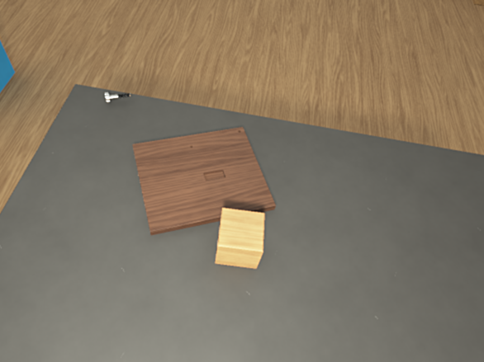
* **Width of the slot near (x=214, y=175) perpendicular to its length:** 1.5 centimetres
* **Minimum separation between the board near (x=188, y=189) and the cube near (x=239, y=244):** 1.0 centimetres
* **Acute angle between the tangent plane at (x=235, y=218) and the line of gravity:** 90 deg
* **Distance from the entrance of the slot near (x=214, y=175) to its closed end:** 0.5 centimetres
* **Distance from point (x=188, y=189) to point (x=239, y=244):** 13.9 centimetres
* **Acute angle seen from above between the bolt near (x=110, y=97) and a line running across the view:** 18 deg
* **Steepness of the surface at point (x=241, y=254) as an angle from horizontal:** 90 deg
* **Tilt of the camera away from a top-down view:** 37 deg
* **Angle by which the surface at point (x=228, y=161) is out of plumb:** 90 deg
